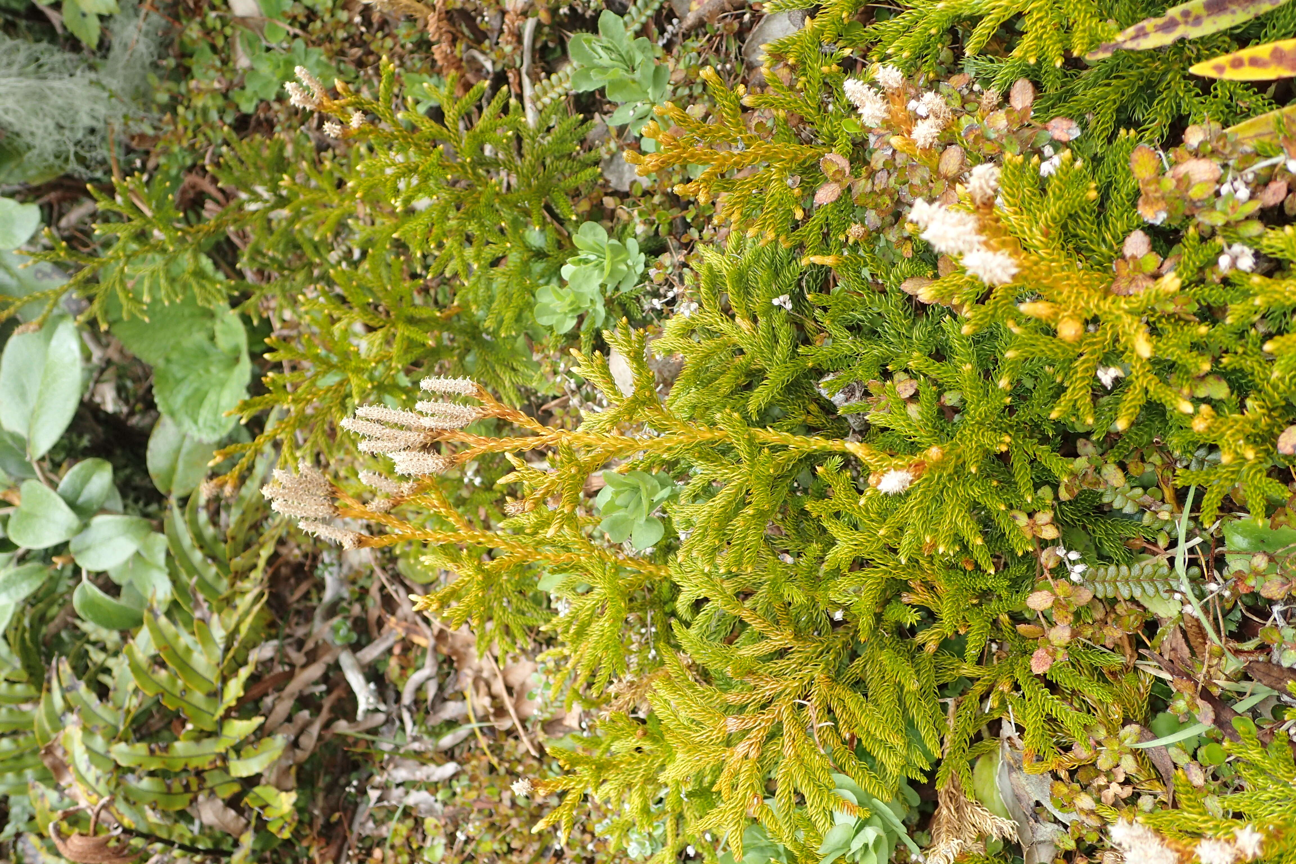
Input: Checking: how far is the small round green leaf located at (176, 459) from the point at (849, 665)? Measure in millimetres.
Output: 342 mm
Input: Checking: how far is the point at (1089, 675) from the point at (947, 589)? Measure in millimetres.
Output: 43 mm
Input: The point at (1089, 675) vs the point at (345, 574): is the first one nearer the camera? (yes/no)
Output: yes
